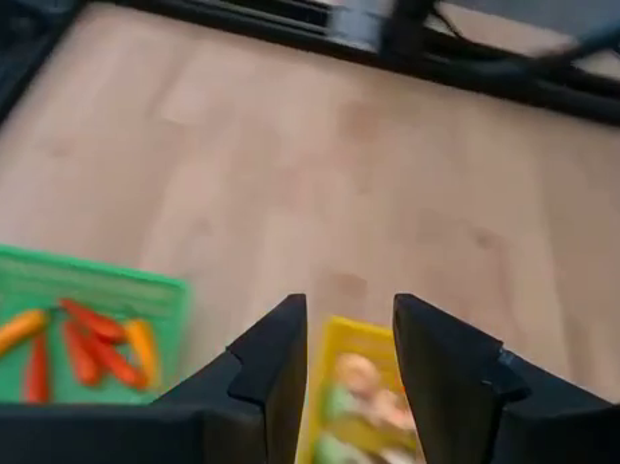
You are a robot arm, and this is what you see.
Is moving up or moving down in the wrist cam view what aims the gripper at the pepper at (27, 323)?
Down.
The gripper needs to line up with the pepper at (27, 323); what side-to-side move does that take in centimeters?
Left by 20.3 cm.
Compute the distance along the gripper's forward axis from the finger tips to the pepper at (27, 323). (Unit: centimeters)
15.9 cm.
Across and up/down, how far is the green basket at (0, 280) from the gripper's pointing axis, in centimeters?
Left by 22.8 cm; down by 7.0 cm.
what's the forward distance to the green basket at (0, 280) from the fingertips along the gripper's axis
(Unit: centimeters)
17.7 cm.
